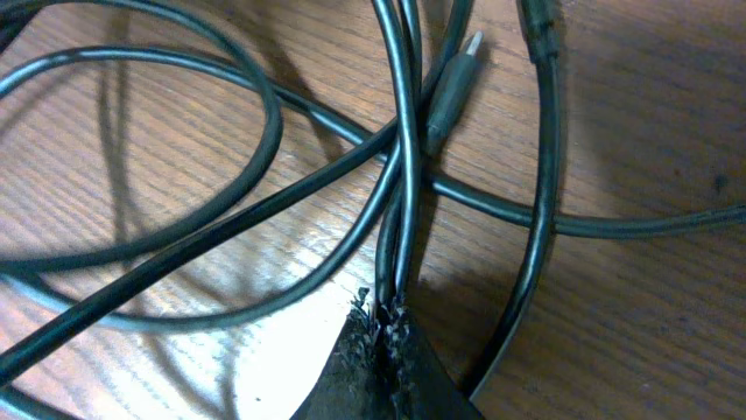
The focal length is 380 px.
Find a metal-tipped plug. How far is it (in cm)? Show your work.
Position in the image: (459, 71)
Edges: (427, 154), (476, 33)
Size in pixels = √((476 − 427)² + (154 − 33)²) = 131 px
Real size ≈ 3.6 cm
Distance from the camera = focal length × real size / size in pixels = 380 × 3.6 / 131 = 10.4 cm
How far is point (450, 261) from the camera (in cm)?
9.8
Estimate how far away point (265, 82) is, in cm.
11.2
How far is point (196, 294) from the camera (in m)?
0.11
